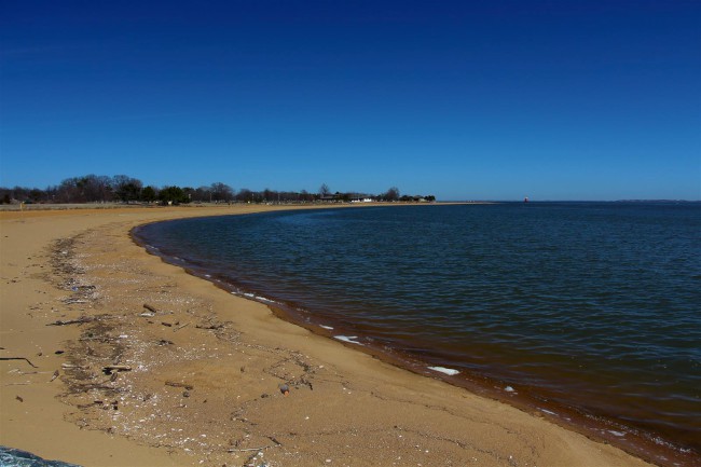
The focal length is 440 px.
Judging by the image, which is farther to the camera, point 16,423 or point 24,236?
point 24,236

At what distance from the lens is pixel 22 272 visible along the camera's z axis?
16.7 metres

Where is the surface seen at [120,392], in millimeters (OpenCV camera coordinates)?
(-3369, 2319, 6371)

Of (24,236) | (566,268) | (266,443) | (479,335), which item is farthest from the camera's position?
(24,236)

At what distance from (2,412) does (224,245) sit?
28335mm

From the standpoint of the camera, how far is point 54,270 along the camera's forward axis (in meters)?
17.9

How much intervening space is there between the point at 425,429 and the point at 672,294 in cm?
1427

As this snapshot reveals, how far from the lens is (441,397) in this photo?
23.2 feet

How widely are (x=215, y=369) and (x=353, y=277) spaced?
1143 cm

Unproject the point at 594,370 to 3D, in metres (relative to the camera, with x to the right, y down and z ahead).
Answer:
(4.89, 2.74, 8.73)

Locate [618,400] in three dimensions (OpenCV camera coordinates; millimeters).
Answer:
(4620, 2882, 7508)

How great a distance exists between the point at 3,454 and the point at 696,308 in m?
16.9

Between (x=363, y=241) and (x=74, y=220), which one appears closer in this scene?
(x=363, y=241)

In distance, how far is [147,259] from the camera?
22797 mm

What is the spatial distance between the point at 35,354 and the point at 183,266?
14467 mm

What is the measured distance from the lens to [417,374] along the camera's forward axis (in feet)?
27.2

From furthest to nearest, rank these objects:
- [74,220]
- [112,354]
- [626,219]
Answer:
[626,219] → [74,220] → [112,354]

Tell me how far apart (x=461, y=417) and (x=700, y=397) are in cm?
472

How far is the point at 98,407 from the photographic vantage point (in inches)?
229

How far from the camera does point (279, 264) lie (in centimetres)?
2286

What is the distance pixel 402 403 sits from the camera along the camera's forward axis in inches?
263

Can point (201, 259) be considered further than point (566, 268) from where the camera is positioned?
Yes

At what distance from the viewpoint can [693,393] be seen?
7.75m
